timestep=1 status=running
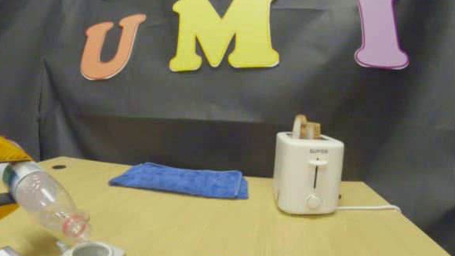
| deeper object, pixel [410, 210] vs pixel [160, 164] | Pixel [160, 164] |
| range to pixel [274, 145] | 69 cm |
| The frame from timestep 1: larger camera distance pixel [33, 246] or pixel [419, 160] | Pixel [419, 160] |
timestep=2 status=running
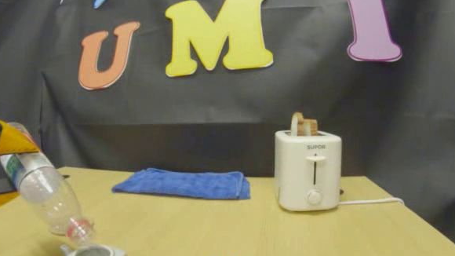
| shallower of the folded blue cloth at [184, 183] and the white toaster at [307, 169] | The white toaster |
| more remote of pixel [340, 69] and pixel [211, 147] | Pixel [211, 147] |
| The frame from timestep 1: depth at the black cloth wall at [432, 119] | 50 cm |
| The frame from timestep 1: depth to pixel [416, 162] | 53 cm |
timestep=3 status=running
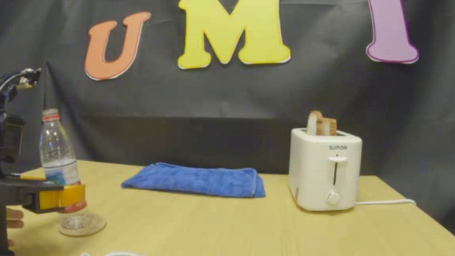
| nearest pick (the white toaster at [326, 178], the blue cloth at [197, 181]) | The white toaster |
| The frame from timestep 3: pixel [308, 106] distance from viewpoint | 64 cm |
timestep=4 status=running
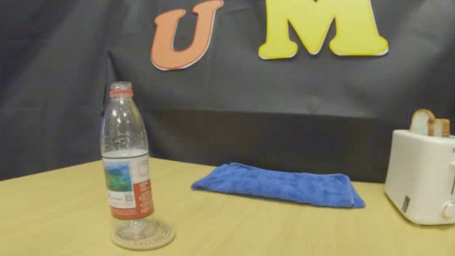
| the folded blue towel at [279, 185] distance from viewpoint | 50 cm |
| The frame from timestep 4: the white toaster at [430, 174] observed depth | 28 cm |
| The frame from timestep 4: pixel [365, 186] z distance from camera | 52 cm |
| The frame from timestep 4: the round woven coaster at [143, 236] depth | 29 cm |
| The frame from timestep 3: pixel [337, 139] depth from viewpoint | 43 cm |
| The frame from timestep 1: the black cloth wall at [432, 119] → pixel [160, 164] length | 85 cm |
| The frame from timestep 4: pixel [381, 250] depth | 24 cm |
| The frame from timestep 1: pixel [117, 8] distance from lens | 90 cm |
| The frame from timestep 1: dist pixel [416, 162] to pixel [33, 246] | 88 cm |
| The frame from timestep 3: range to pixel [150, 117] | 80 cm |
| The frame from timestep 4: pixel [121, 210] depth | 29 cm |
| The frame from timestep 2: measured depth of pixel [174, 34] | 80 cm |
